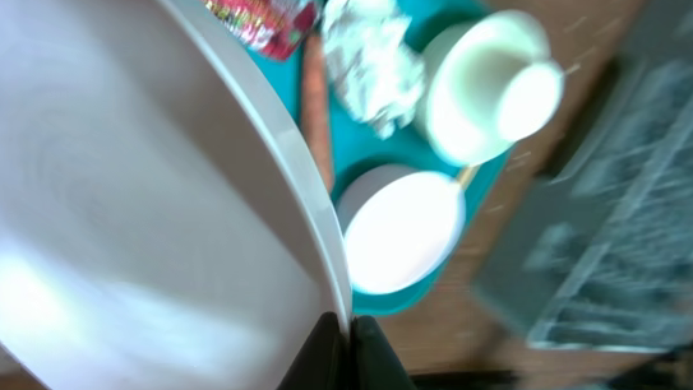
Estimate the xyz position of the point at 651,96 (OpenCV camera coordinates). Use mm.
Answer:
(309, -100, 412)

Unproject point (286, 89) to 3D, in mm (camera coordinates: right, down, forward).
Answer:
(-43, -75, 295)

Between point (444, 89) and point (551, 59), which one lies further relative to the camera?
point (551, 59)

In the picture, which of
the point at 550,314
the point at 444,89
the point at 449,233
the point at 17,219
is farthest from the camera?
the point at 550,314

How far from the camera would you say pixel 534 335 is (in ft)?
1.629

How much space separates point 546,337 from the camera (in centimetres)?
50.0

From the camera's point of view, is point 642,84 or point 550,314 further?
point 550,314

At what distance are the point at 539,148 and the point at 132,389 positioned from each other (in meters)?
0.444

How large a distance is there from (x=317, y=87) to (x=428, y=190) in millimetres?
125

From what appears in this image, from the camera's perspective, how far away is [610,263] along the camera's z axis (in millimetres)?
496

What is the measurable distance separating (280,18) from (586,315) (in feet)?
1.688

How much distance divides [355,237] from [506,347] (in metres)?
0.445

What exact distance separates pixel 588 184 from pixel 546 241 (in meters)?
0.077

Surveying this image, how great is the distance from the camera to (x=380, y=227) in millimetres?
341

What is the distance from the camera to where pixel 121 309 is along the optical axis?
0.159 m

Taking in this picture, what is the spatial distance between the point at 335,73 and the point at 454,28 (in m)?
0.105

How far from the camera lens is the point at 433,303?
1.650 ft

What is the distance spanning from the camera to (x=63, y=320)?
16.1cm

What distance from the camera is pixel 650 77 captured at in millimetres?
414

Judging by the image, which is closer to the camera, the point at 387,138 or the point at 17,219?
the point at 17,219

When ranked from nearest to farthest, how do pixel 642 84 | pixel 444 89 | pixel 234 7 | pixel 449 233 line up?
pixel 234 7 → pixel 444 89 → pixel 449 233 → pixel 642 84

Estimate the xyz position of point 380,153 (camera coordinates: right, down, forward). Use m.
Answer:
(0.030, -0.036, 0.360)

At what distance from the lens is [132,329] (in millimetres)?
161
